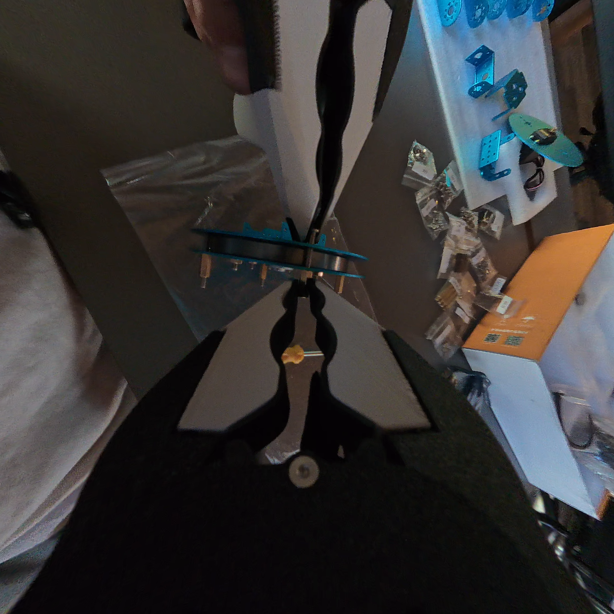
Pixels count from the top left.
At what distance from the camera does the spot at pixel (389,250) appear? Give it in millimetres. -> 303 millimeters
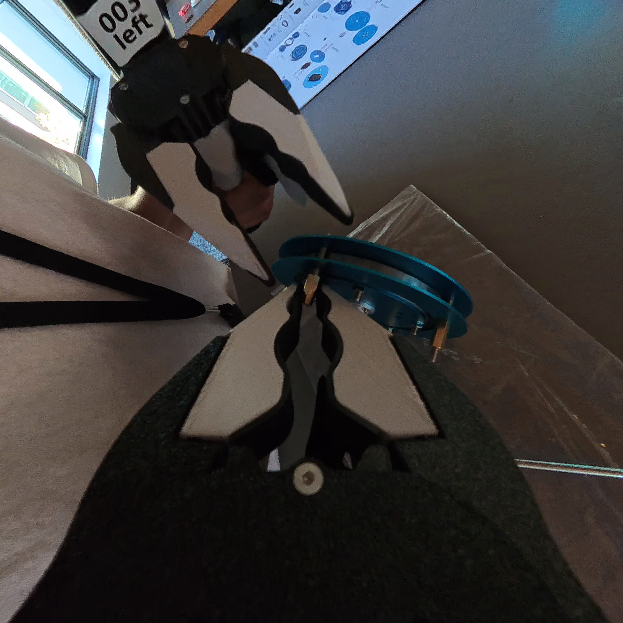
At what distance from the camera does the spot at pixel (121,425) appear? Give it in millimetres. -> 157 millimeters
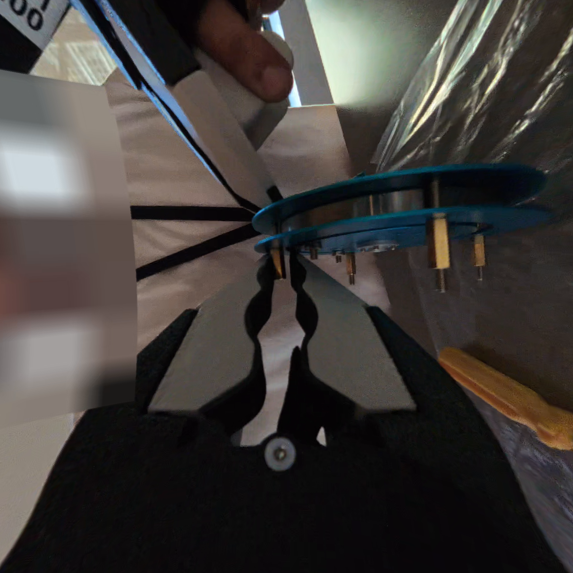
At what distance from the camera does the spot at pixel (562,359) appear? Give it in millimetres. -> 117 millimeters
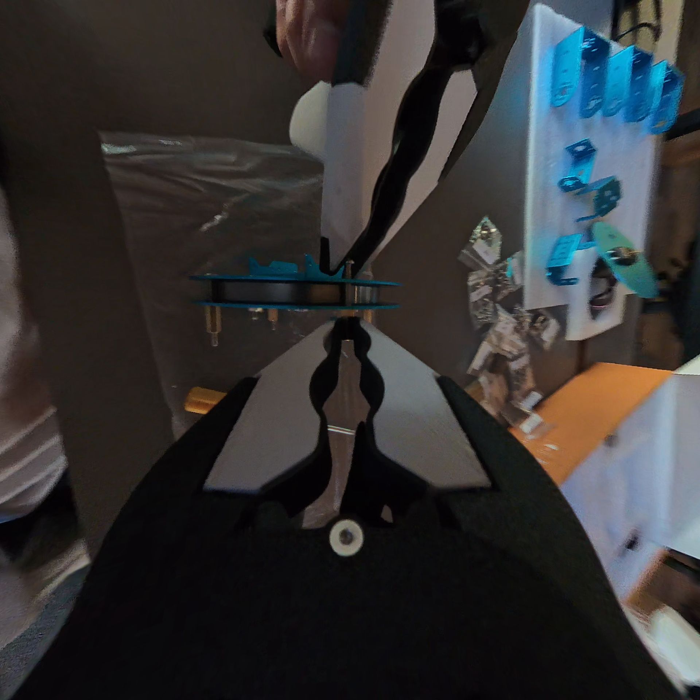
At what distance from the camera does the spot at pixel (229,11) appear? Give it in millimetres. -> 193 millimeters
